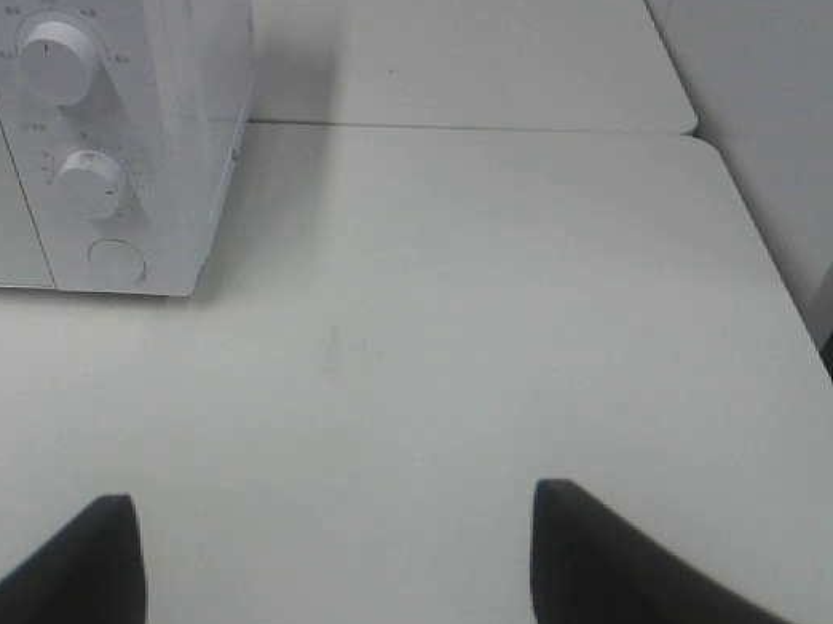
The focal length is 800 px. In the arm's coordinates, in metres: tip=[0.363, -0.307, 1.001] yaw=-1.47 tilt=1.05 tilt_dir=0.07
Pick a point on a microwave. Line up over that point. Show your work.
Microwave: pixel (21, 123)
Where the gripper would land: below the picture
Error right in the picture ≈ -0.150 m
Error up in the picture ≈ 0.320 m
Picture right, in the arm's axes = (cos(yaw), sin(yaw)) = (cos(-1.47), sin(-1.47)) = (0.101, -0.995)
Picture up, in the arm's axes = (-sin(yaw), cos(yaw)) = (0.995, 0.101)
Move = error right × picture right + error up × picture up = -0.150 × (0.101, -0.995) + 0.320 × (0.995, 0.101) = (0.303, 0.182) m
Goal = tip + move = (0.363, -0.307) + (0.303, 0.182) = (0.666, -0.125) m
Distance to move = √(0.303² + 0.182²) = 0.353 m
Lined up before moving (within 0.02 m)? 0.353 ≥ 0.02, so no
